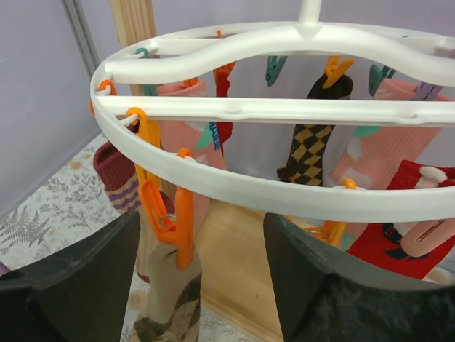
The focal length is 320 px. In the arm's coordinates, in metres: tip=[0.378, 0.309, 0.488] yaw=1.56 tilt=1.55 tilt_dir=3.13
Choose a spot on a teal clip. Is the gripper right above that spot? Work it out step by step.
Teal clip: pixel (149, 89)
Going straight down, the gripper lands: below the image
Gap right in the image: about -0.047 m
Gap up in the image: about 0.148 m
Image right, in the arm's axes = (cos(yaw), sin(yaw)) = (cos(1.56), sin(1.56)) = (0.011, 1.000)
Image up, in the arm's axes = (-sin(yaw), cos(yaw)) = (-1.000, 0.011)
Move = gap right * image right + gap up * image up = -0.047 * (0.011, 1.000) + 0.148 * (-1.000, 0.011) = (-0.149, -0.045) m
Target = tip + move = (0.378, 0.309) + (-0.149, -0.045) = (0.229, 0.264) m
Length of the move = sqrt((-0.149)^2 + (-0.045)^2) = 0.156 m
Lined up (within 0.02 m)? 0.156 >= 0.02, so no
